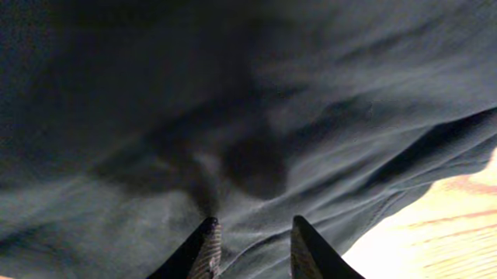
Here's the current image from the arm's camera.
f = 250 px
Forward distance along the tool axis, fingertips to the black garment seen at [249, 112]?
Around 0.8 inches to go.
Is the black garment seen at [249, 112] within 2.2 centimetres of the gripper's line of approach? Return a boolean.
False
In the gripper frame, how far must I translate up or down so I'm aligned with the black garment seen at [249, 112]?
The gripper should go 1.5 inches up.
